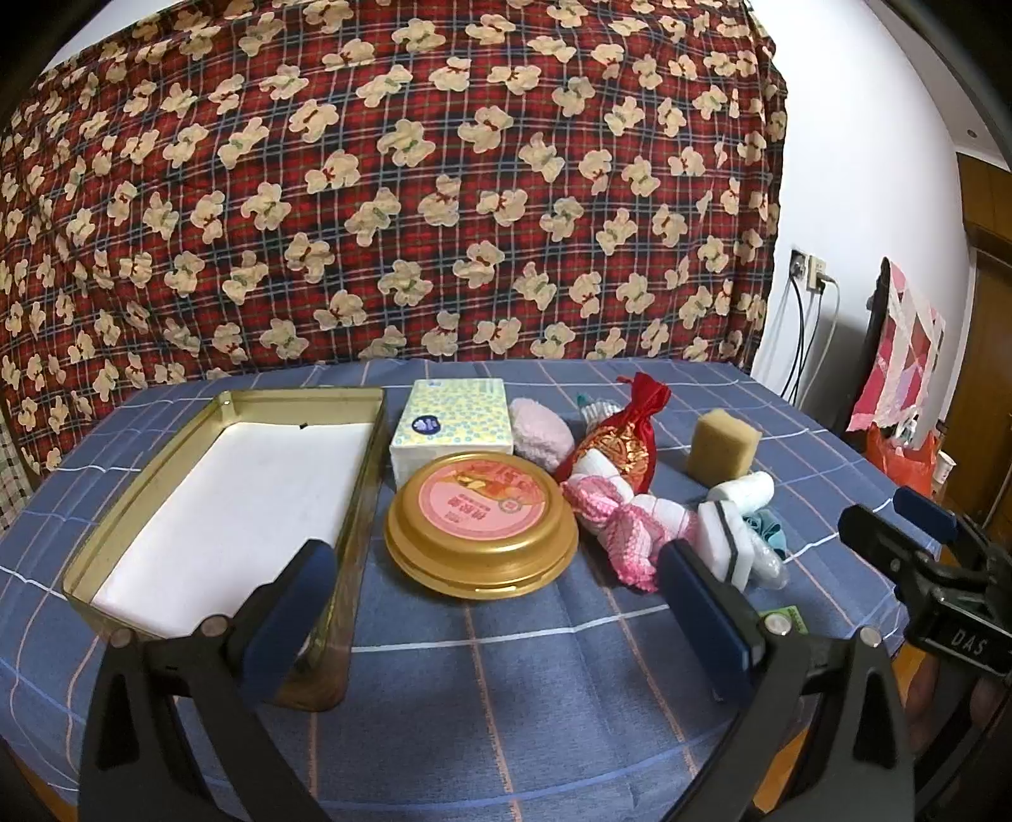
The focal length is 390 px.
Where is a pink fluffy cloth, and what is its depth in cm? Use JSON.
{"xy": [543, 437], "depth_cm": 31.2}
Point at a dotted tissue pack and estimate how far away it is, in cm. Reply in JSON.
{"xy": [448, 418], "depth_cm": 30.6}
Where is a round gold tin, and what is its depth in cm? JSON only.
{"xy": [479, 526], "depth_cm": 20.4}
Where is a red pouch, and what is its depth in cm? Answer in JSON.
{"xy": [623, 437], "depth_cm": 28.2}
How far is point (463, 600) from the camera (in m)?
0.215
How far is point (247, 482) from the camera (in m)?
0.283
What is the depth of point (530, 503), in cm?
22.3
